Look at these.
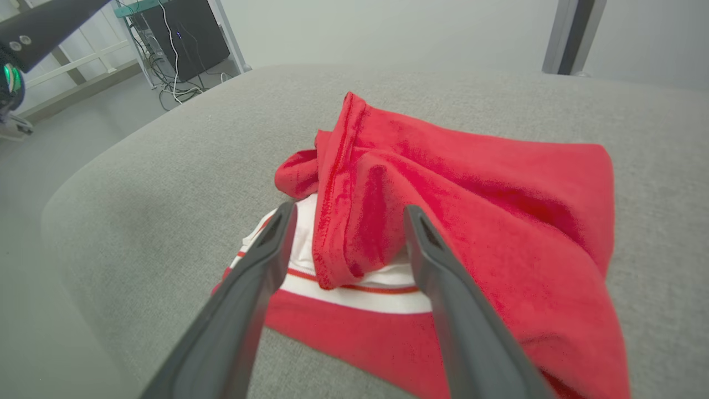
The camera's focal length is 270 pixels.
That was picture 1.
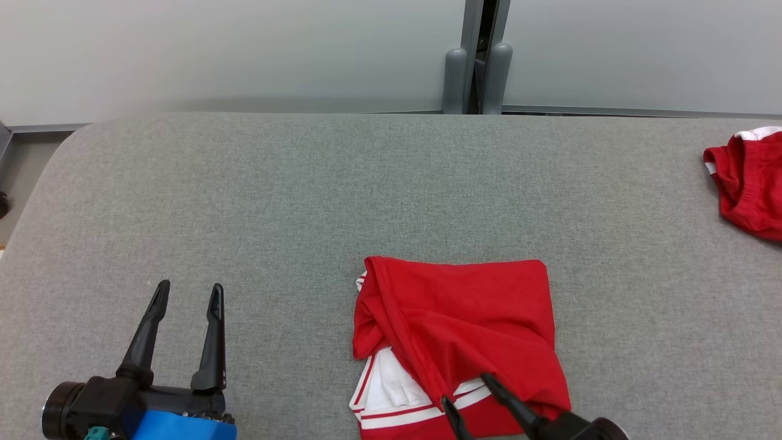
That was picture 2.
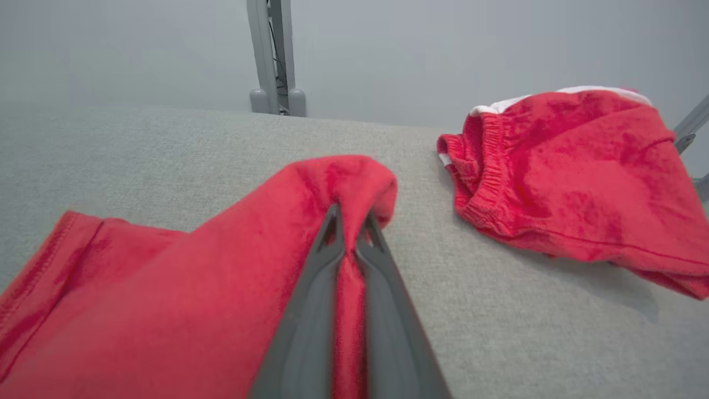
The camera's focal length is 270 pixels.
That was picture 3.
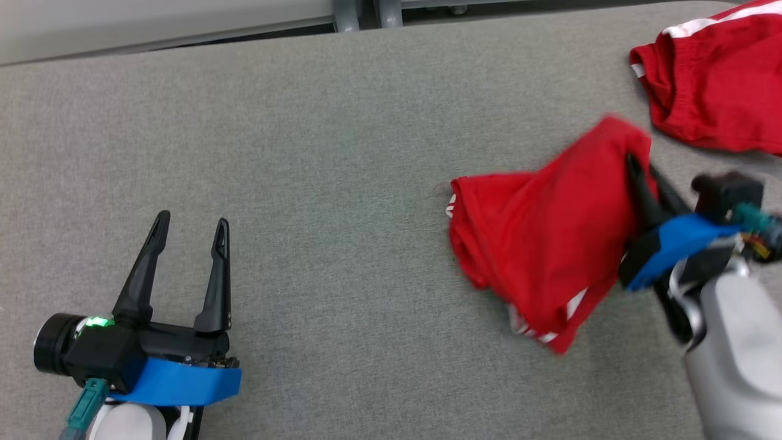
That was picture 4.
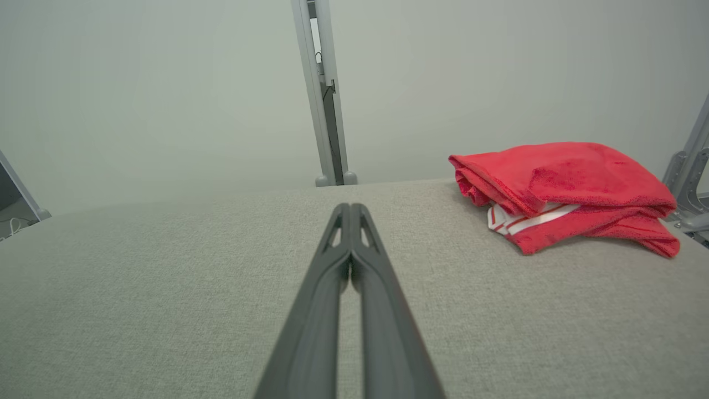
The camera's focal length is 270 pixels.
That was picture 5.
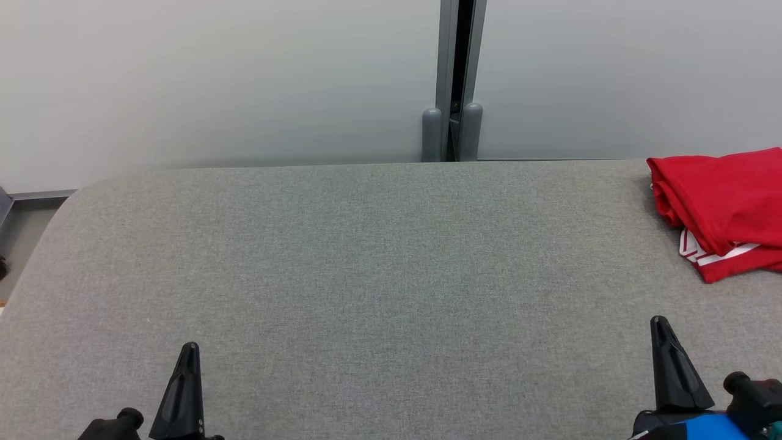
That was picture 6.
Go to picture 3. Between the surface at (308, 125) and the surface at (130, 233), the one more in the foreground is the surface at (130, 233).
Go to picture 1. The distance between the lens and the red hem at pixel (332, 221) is 150 mm.
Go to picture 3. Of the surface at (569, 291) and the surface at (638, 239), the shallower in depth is the surface at (638, 239).
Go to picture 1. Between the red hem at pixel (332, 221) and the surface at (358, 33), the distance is 785 mm.
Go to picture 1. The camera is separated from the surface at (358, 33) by 769 mm.
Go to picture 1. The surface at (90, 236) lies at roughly 268 mm from the camera.
